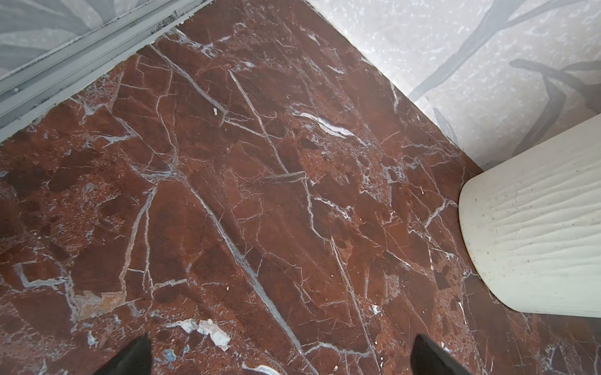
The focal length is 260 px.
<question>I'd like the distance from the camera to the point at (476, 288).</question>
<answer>15.8in</answer>
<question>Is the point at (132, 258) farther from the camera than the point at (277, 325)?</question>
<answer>Nope</answer>
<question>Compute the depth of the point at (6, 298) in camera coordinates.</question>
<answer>6.3in</answer>
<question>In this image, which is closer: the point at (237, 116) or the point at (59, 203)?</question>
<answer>The point at (59, 203)</answer>
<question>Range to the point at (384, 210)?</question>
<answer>14.5in</answer>
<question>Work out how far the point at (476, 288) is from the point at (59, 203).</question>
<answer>20.3in</answer>
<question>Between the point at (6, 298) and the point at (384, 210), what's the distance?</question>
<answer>15.0in</answer>
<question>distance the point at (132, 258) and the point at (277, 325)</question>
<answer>5.6in</answer>
